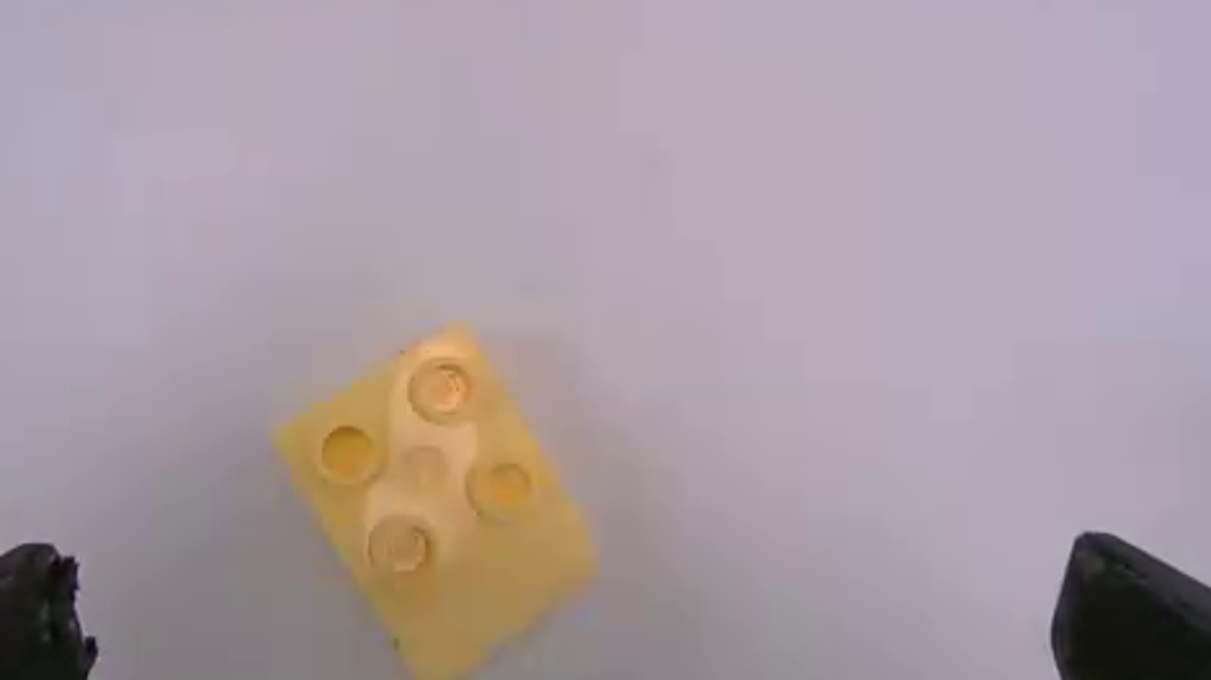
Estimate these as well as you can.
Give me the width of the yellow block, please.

Around 31 mm.

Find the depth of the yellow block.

Around 142 mm.

